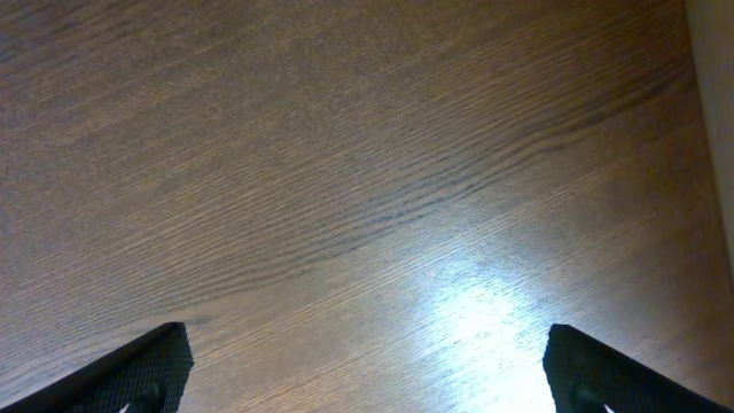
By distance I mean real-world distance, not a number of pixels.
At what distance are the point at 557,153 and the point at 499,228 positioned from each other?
65mm

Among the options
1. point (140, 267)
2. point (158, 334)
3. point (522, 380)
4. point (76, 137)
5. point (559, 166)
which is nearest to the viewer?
point (158, 334)

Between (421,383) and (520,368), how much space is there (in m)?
0.080

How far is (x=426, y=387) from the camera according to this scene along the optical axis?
0.925ft

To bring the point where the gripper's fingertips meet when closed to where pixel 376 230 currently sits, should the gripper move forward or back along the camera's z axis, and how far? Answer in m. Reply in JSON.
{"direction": "forward", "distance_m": 0.153}

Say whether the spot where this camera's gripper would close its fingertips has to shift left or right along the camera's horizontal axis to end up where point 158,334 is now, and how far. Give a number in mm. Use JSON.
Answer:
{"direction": "left", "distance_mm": 46}

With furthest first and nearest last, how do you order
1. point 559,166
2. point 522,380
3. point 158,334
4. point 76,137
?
point 522,380, point 559,166, point 76,137, point 158,334

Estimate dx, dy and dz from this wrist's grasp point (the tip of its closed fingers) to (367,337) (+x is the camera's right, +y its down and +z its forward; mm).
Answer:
(3, 60, 170)

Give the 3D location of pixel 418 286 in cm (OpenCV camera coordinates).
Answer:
(3.8, 5.7, 26.2)

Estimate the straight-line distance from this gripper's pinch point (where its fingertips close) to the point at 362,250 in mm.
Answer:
155

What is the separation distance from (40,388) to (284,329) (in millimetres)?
161

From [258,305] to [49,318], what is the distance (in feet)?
0.420

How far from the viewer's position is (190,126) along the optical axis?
217 millimetres

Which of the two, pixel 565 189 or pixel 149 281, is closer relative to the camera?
pixel 149 281

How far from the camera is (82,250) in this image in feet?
0.737

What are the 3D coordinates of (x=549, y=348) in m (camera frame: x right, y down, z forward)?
(0.047, 0.036, 0.094)

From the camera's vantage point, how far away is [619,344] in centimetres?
30.0

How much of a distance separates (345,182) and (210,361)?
0.505 ft

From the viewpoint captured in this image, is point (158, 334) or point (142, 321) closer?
point (158, 334)

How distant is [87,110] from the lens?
0.681 feet

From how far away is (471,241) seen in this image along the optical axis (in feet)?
0.852

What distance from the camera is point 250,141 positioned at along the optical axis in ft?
0.735

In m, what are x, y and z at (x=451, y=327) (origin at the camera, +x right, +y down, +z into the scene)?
(0.064, 0.090, 0.273)

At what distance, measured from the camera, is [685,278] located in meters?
0.294

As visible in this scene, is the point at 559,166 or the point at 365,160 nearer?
the point at 365,160

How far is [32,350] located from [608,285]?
40.4cm

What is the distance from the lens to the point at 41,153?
20.9 centimetres
